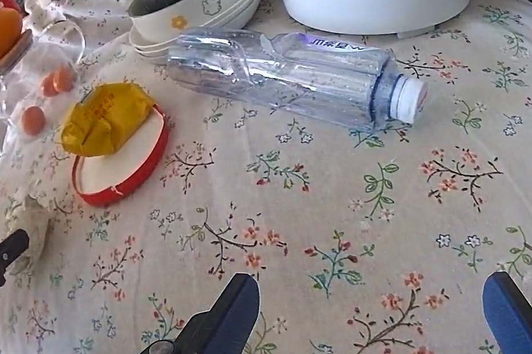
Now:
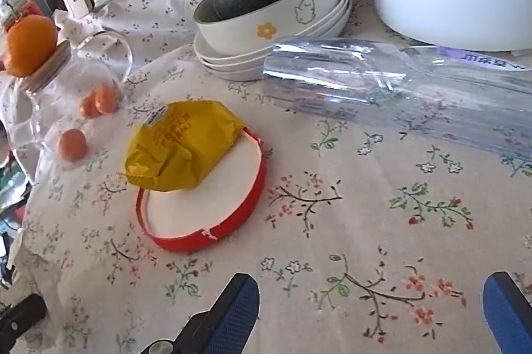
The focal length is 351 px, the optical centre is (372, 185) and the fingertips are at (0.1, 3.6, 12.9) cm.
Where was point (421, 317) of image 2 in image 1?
[251, 261]
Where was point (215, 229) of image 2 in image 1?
[120, 186]
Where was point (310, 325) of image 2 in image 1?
[175, 262]
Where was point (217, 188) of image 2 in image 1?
[128, 154]
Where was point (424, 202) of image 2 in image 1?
[274, 167]
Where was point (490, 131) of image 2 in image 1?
[336, 107]
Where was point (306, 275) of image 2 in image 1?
[178, 223]
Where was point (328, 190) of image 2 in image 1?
[207, 156]
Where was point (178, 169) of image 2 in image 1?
[99, 139]
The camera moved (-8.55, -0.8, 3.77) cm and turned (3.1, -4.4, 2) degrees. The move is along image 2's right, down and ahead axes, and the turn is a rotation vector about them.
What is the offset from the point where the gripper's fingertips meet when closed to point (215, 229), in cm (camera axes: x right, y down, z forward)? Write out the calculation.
In image 1: (120, 186)
Lens distortion: too large to triangulate
Estimated depth: about 21.3 cm
Right of the camera: about -10.3 cm
Down from the camera: about 2.9 cm
Offset = (right, down, depth) - fingertips = (-10.3, 2.9, 21.3) - (0.1, 3.6, 12.9) = (-10.4, -0.7, 8.4) cm
Is that point where the fingertips would close? no
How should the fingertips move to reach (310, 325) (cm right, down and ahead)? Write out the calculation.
In image 1: (175, 262)
Lens distortion: too large to triangulate
Estimated depth: about 18.5 cm
Right of the camera: about -3.5 cm
Down from the camera: about 7.9 cm
Offset = (right, down, depth) - fingertips = (-3.5, 7.9, 18.5) - (0.1, 3.6, 12.9) = (-3.6, 4.3, 5.6) cm
Is that point where the fingertips would close? no
